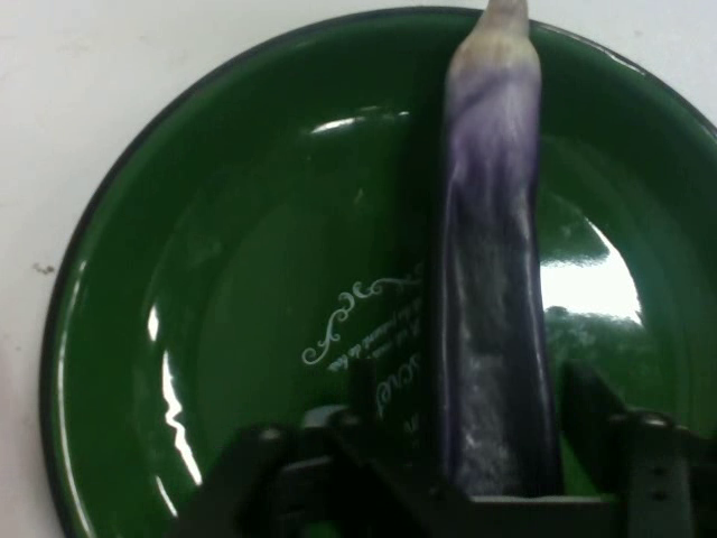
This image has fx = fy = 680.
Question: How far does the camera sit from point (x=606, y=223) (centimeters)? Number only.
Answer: 23.3

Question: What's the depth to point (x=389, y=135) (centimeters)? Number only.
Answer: 23.9

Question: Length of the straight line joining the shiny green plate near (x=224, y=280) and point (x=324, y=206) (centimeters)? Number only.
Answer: 4.2

